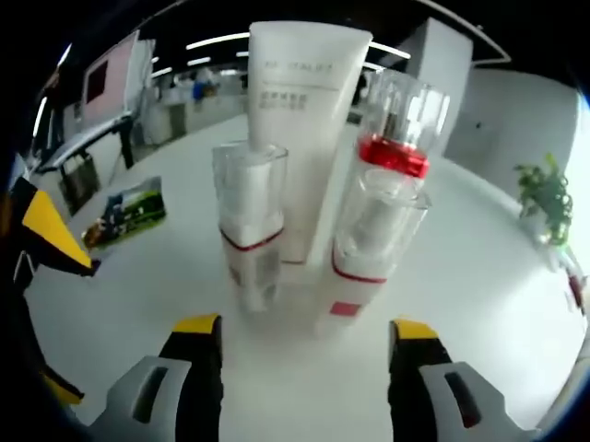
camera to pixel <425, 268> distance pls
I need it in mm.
199 millimeters.
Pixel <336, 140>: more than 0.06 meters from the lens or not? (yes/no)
Yes.
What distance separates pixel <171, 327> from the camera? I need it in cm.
11 centimeters.
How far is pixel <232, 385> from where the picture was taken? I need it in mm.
94 millimeters.
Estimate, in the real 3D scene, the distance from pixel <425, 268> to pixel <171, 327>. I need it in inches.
10 inches.
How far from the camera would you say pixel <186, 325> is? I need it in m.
0.08 meters.
